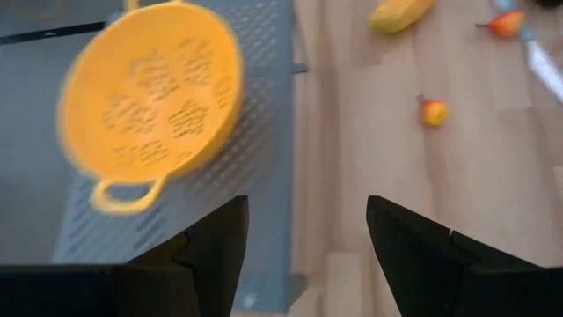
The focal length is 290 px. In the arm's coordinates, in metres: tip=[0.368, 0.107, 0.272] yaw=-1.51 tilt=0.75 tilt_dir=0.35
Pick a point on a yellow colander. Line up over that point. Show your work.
Yellow colander: at (151, 95)
Where the gripper would land: (347, 251)
Offset right in the image: about -0.166 m
Offset up in the image: about 0.136 m
Image right, in the arm's axes = (cos(yaw), sin(yaw)) = (cos(-1.51), sin(-1.51)) = (0.061, -0.998)
Image up, in the arm's axes = (-sin(yaw), cos(yaw)) = (0.998, 0.061)
Move = offset right * image right + offset up * image up = -0.166 * (0.061, -0.998) + 0.136 * (0.998, 0.061) = (0.126, 0.174) m
Goal = tip + move = (0.368, 0.107) + (0.126, 0.174) = (0.494, 0.281) m
Distance to move = sqrt(0.126^2 + 0.174^2) = 0.215 m
Already lined up (within 0.02 m)? 0.215 >= 0.02, so no
